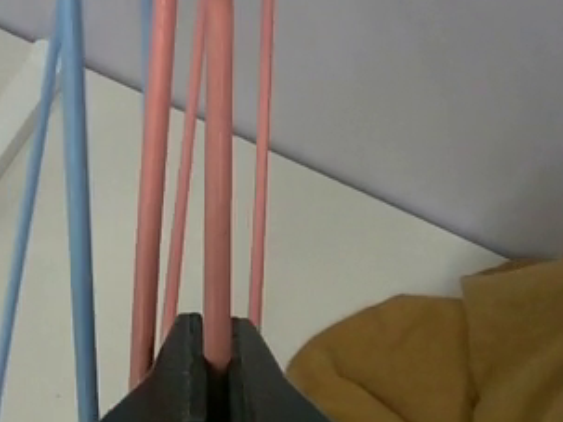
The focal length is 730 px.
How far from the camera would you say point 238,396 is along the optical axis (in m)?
0.098

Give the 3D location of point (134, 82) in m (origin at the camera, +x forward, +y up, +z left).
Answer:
(0.589, 0.104, 0.120)

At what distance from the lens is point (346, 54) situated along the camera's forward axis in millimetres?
449

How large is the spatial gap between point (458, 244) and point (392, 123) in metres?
0.124

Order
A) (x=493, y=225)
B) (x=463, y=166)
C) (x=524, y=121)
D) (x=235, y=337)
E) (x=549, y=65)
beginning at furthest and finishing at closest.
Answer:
1. (x=493, y=225)
2. (x=463, y=166)
3. (x=524, y=121)
4. (x=549, y=65)
5. (x=235, y=337)

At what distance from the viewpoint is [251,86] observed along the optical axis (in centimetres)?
52.0

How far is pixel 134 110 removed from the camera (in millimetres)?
583

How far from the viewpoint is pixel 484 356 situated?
0.461m

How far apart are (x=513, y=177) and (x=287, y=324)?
0.181m

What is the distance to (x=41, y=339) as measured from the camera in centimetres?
49.5

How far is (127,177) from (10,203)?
0.297ft

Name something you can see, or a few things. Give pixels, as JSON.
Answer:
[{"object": "pink hanger", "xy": [216, 62]}]

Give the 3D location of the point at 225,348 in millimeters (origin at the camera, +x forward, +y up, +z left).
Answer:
(119, -23, 9)

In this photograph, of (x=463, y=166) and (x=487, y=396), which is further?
(x=463, y=166)

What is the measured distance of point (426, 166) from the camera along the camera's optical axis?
51.1cm

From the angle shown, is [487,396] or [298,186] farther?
[298,186]

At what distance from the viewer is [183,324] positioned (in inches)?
5.29
